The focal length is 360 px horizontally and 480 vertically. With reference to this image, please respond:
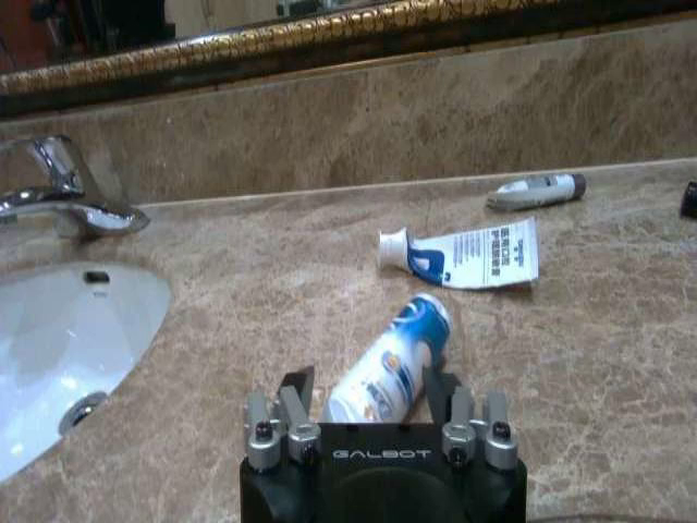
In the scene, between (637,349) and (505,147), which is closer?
(637,349)

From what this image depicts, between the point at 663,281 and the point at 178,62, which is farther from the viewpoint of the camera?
the point at 178,62

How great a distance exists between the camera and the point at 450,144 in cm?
48.2

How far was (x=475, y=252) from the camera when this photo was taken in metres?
0.336

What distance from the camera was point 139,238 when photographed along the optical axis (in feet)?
1.697

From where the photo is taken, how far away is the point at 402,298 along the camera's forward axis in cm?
32.9

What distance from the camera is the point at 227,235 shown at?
1.564ft

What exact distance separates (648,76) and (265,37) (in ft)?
1.538

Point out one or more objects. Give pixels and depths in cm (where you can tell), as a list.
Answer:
- small white tube (537, 193): 39.9 cm
- white-and-blue tube (390, 374)
- flat white sachet-like tube (463, 256): 34.1 cm

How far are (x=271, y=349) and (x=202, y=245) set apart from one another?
0.721ft

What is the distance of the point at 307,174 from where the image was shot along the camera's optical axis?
20.99 inches

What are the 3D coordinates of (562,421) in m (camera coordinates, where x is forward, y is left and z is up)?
(0.221, -0.132, -0.071)

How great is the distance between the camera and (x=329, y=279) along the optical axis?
36.8 centimetres

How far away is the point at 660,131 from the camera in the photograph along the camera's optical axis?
432mm

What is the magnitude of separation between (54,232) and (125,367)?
382 mm

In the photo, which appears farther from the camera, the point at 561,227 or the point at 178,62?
the point at 178,62

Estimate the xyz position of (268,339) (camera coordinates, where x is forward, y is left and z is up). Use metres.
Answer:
(0.315, 0.073, -0.047)

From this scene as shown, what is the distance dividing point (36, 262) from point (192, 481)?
503 mm
